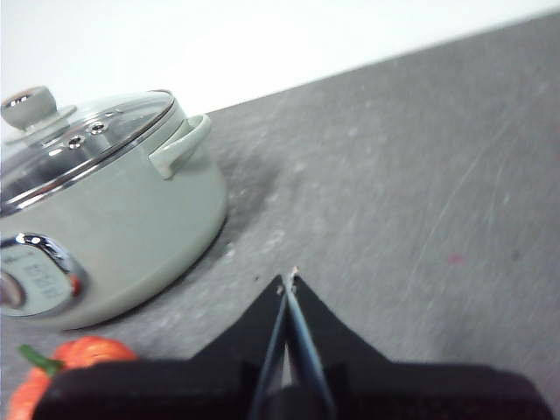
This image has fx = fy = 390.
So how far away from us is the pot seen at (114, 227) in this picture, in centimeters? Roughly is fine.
31
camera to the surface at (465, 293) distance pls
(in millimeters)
254
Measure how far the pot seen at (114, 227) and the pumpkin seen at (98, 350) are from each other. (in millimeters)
92
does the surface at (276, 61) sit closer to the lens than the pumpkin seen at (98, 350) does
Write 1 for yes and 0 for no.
0
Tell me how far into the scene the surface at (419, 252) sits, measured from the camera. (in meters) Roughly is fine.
0.30
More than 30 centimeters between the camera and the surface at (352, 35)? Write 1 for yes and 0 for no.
1
